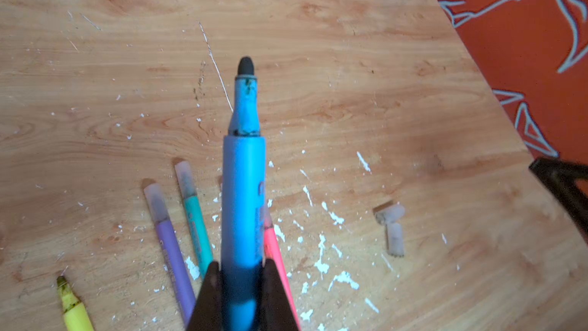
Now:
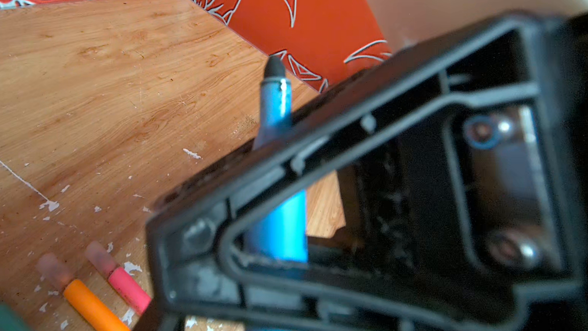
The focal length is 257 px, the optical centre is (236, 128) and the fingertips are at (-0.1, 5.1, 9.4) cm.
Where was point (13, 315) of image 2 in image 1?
[199, 208]
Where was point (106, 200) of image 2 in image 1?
[279, 160]
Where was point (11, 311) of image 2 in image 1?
[198, 205]
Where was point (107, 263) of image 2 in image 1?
[265, 218]
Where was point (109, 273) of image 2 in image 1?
[265, 228]
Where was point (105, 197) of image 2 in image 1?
[279, 157]
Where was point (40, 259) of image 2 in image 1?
[222, 178]
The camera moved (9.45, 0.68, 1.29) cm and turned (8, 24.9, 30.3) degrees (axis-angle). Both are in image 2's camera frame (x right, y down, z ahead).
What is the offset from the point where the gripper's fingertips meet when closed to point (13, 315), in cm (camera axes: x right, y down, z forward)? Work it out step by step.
Same point in image 1: (199, 208)
Lens distortion: small
Corrected for the turn = (199, 208) rotated by (-8, -24.9, -30.3) degrees = (138, 305)
Parallax in x = 138 - 13 = 125 px
Pixels from centre = 138 - 236 = -98 px
Depth = (focal length * move right - pixels from centre * move ahead) / parallax = (257 * 9.45 - (-98) * 1.29) / 125 = (2428.65 - (-126.42)) / 125 = 2555.07 / 125 = 20.4 cm
Right of the camera: about -17.8 cm
Down from the camera: about 13.8 cm
Offset = (right, down, depth) - fingertips = (-17.8, 13.8, 20.4) - (-0.1, 5.1, 9.4) = (-17.7, 8.7, 11.0) cm
Would the fingertips close on that exact spot? no
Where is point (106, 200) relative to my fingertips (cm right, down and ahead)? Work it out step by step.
Same point in image 1: (279, 160)
Lens distortion: small
Corrected for the turn = (279, 160) rotated by (-8, -24.9, -30.3) degrees = (191, 199)
Parallax in x = 191 - 106 = 85 px
Pixels from centre = 191 - 236 = -45 px
Depth = (focal length * move right - pixels from centre * move ahead) / parallax = (257 * 9.45 - (-45) * 1.29) / 85 = (2428.65 - (-58.05)) / 85 = 2486.7 / 85 = 29.3 cm
Right of the camera: about -14.9 cm
Down from the camera: about 7.7 cm
Offset = (right, down, depth) - fingertips = (-14.9, 7.7, 29.3) - (-0.1, 5.1, 9.4) = (-14.8, 2.6, 19.9) cm
Would the fingertips close on that exact spot? no
